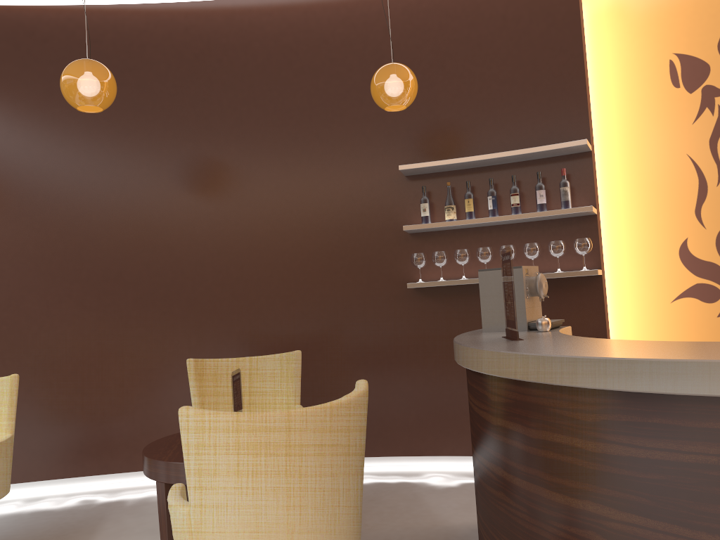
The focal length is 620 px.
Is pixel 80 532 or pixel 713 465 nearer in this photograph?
pixel 713 465

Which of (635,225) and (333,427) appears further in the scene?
(635,225)

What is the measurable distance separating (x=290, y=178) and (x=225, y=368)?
164cm

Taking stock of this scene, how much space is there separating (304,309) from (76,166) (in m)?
2.11

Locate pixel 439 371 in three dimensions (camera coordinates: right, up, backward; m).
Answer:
(0.60, -0.77, -4.71)

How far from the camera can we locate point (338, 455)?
6.96 ft

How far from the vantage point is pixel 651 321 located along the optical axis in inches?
191

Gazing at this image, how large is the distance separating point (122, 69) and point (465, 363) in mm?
3852

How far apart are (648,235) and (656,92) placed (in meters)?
1.10

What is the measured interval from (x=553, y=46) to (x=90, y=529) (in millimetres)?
4484

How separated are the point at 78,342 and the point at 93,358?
17 cm

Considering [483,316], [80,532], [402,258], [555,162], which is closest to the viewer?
[483,316]

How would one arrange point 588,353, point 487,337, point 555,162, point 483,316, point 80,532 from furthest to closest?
point 555,162 → point 80,532 → point 483,316 → point 487,337 → point 588,353

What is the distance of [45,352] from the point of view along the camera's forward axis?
189 inches

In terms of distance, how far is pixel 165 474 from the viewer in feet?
8.88

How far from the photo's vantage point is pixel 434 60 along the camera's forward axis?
15.7 ft

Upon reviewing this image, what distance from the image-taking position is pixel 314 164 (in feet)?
16.2

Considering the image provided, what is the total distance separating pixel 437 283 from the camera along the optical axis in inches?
176

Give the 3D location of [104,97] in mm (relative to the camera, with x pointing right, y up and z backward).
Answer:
(-1431, 967, -3492)

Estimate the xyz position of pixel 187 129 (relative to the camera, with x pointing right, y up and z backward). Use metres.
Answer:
(-1.38, 1.12, -4.98)

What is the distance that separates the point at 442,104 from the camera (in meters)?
4.75

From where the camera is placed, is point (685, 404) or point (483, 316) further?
point (483, 316)

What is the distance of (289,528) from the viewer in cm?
202
